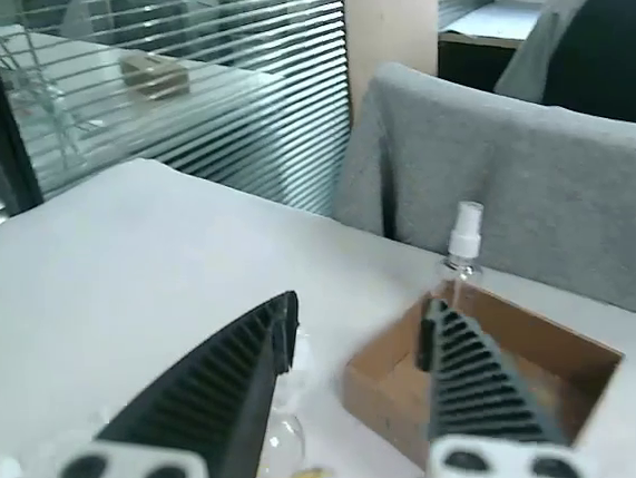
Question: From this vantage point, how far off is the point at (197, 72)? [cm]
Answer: roughly 91.8 centimetres

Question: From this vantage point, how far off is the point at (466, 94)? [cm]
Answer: roughly 48.7 centimetres

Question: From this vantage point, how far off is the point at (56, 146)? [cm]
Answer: roughly 74.8 centimetres

